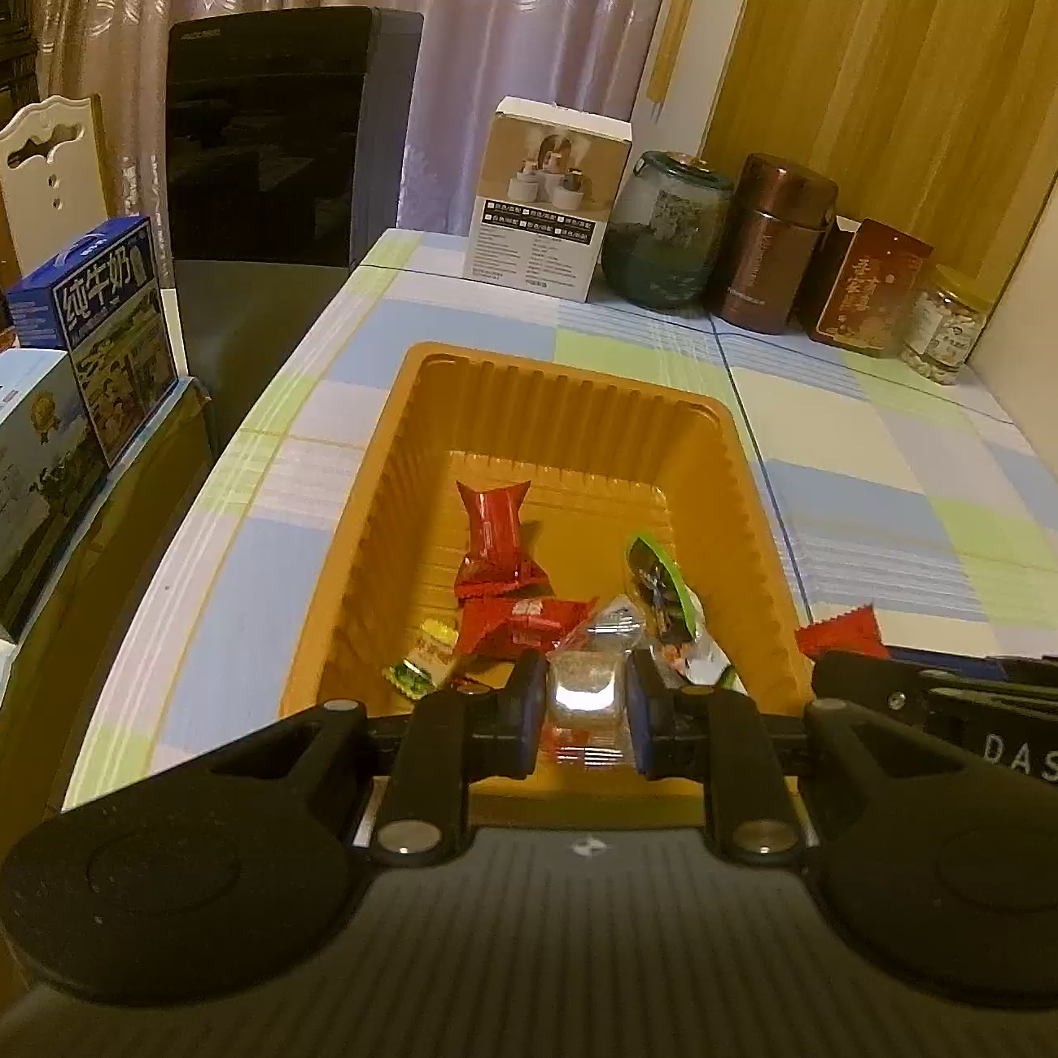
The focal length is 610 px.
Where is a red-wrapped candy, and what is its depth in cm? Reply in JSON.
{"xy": [502, 630], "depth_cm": 27.9}
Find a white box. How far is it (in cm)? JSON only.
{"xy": [552, 163], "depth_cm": 50.3}
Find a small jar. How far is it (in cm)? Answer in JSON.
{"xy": [945, 321], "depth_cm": 65.3}
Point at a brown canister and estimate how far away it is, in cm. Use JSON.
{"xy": [782, 207], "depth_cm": 56.9}
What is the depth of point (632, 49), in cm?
109.9
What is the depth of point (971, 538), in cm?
47.1
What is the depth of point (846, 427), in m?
0.554
